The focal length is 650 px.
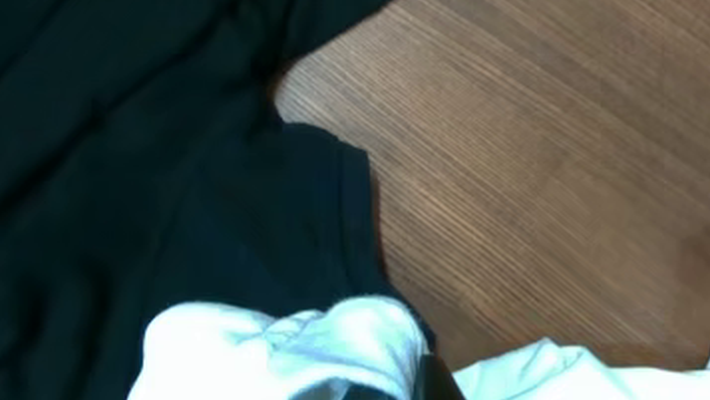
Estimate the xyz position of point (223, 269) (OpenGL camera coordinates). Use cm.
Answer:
(-6.1, -3.2, -31.3)

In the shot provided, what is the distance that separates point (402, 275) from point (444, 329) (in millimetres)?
34

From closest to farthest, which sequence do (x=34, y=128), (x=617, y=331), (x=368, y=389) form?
(x=368, y=389) → (x=34, y=128) → (x=617, y=331)

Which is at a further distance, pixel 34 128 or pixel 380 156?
pixel 380 156

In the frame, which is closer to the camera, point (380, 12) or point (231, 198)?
point (231, 198)

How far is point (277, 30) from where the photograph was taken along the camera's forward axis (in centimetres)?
32.2

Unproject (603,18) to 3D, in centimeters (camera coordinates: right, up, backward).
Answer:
(14.0, 10.2, -34.7)

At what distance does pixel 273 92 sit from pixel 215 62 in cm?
4.0

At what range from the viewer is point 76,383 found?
0.312 metres

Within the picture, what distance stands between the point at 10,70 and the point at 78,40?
0.108ft

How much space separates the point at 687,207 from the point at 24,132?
0.331 metres

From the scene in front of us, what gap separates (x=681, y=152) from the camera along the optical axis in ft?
1.119

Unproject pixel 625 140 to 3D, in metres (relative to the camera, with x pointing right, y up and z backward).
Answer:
(0.148, 0.032, -0.340)

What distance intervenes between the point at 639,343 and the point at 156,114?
0.266 m

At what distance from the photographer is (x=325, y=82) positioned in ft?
1.104

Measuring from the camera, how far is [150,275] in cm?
31.4

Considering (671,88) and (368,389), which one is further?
(671,88)

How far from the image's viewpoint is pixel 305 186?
1.023 feet

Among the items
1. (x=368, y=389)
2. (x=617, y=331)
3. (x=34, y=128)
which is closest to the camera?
(x=368, y=389)

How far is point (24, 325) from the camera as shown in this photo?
30.6 cm

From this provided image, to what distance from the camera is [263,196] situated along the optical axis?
0.310 m

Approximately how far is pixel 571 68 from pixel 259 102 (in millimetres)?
170

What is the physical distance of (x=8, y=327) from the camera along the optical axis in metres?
0.301
